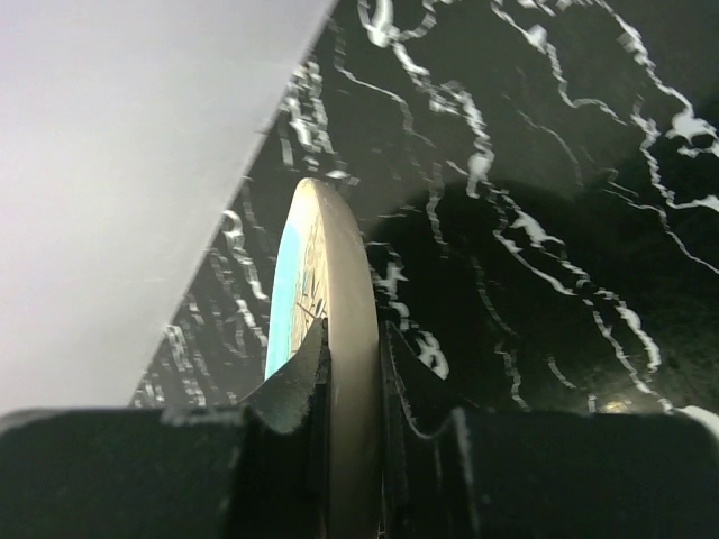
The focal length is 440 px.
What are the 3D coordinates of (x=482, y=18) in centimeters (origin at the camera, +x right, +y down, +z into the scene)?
(5.3, -11.4, 19.5)

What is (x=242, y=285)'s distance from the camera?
38.7cm

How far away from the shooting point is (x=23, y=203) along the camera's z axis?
0.282 metres

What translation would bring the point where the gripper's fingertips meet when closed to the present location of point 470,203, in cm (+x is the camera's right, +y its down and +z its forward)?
(5.3, -5.4, 6.4)

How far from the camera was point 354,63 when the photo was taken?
0.835ft

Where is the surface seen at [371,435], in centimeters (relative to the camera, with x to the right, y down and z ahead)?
(0.2, 3.6, 9.8)

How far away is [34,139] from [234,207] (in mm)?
151

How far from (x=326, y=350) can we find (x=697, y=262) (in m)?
0.134

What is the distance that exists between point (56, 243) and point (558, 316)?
1.135 ft

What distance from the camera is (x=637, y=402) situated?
0.563ft

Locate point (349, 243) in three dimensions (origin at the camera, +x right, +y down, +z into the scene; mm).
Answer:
(-4, -9, 130)

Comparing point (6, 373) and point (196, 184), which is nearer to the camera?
point (196, 184)

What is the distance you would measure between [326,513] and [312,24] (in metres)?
0.275

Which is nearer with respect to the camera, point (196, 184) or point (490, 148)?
point (490, 148)

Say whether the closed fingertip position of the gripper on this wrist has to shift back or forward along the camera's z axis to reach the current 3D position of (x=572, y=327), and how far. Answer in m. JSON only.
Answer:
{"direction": "forward", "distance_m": 0.037}

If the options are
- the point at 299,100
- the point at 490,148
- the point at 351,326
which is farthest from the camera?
the point at 299,100

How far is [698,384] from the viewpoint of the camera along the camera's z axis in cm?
15.6

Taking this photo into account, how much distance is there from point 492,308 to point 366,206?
0.097m

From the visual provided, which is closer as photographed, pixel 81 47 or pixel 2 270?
pixel 81 47

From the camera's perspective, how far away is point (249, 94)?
29.6 centimetres

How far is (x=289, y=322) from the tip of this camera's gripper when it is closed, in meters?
0.124

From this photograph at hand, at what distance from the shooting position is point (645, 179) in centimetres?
15.9

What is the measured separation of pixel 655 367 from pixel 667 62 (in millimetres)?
110

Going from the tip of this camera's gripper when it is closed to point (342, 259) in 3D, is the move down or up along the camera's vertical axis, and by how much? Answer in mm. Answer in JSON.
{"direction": "up", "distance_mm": 23}

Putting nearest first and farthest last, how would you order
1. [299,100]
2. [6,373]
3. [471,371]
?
[471,371], [299,100], [6,373]

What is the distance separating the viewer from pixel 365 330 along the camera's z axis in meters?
0.113

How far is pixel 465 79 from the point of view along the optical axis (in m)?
0.205
